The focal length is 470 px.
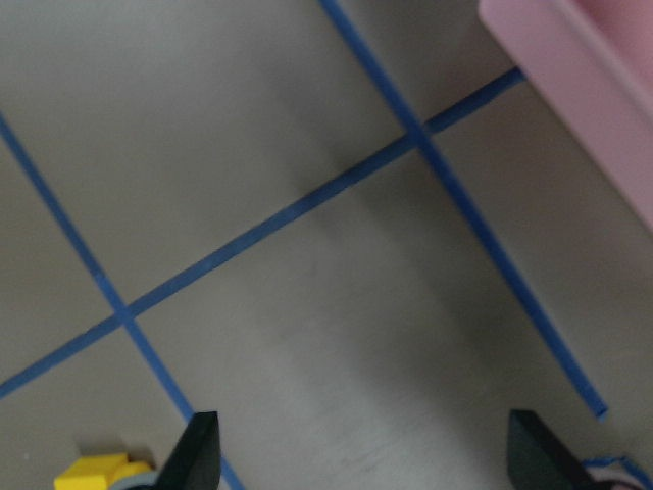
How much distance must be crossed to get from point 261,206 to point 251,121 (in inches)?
2.20

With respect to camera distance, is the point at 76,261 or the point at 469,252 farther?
the point at 76,261

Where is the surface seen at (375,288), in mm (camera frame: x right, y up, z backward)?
(31, -27, -309)

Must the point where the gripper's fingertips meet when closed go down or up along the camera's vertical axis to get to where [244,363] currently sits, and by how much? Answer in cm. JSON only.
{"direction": "down", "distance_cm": 2.3}

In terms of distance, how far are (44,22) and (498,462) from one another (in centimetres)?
42.7

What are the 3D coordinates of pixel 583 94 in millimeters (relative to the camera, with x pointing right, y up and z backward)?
(131, 79, -244)

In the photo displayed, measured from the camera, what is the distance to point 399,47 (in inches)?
11.59

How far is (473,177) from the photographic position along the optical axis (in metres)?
0.294

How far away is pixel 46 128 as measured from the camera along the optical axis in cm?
33.1

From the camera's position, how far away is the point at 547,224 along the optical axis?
291 millimetres

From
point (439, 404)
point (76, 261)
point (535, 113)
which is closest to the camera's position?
point (535, 113)

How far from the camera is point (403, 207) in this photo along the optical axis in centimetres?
30.2

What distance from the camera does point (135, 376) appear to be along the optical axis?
0.336 meters

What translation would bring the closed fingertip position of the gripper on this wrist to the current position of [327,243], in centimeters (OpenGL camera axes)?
(-1.4, 6.0, -15.0)

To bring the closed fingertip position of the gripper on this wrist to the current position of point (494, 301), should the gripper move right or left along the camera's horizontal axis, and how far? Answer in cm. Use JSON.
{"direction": "right", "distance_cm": 9.2}

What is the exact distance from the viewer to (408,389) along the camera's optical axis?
312 millimetres

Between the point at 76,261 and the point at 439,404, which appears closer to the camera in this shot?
the point at 439,404

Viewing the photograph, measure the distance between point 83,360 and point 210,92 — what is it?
0.211 m

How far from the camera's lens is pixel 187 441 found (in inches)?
4.93

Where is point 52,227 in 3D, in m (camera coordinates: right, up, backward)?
(-0.196, 0.014, -0.336)

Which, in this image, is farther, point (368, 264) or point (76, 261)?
point (76, 261)

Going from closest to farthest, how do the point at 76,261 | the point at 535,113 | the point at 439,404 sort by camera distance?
the point at 535,113, the point at 439,404, the point at 76,261

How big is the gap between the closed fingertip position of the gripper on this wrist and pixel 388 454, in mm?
179

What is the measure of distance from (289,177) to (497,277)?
5.81 inches

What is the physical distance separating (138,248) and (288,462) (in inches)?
7.13

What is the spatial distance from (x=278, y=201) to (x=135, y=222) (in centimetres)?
10.2

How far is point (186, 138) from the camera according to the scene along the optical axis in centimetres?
31.8
